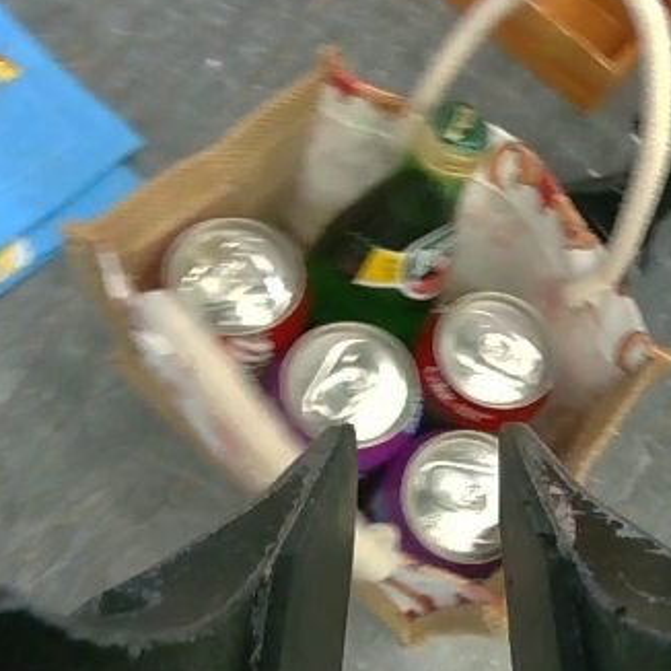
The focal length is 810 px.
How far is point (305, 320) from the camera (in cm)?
35.1
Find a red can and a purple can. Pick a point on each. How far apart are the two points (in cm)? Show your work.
Red can: pixel (486, 348), depth ≈ 34.7 cm
Purple can: pixel (348, 373), depth ≈ 32.8 cm
Difference in the image plane ≈ 5.8 cm
Depth difference = 34.7 - 32.8 = 1.9 cm
Straight-line distance = √(difference in the image plane² + depth difference²) = √(5.8² + 1.9²) = 6.1 cm
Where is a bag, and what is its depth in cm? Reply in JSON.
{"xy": [330, 136], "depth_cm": 36.9}
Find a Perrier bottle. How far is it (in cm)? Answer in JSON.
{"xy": [379, 260], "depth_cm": 34.1}
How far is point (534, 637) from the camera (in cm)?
8.8
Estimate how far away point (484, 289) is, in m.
0.42
